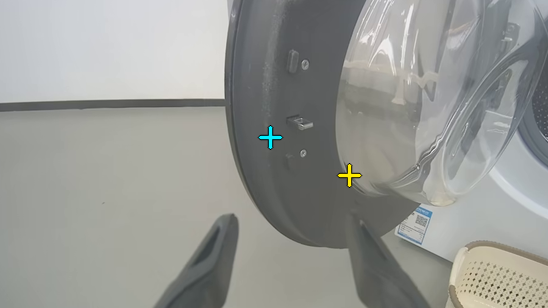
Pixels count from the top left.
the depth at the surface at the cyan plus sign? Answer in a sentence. In this image, the depth of the surface at the cyan plus sign is roughly 0.226 m.
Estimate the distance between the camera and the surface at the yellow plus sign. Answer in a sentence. The image puts the surface at the yellow plus sign at a depth of 0.305 m.
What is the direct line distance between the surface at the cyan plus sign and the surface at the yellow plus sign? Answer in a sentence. The distance from the surface at the cyan plus sign to the surface at the yellow plus sign is 0.118 m.
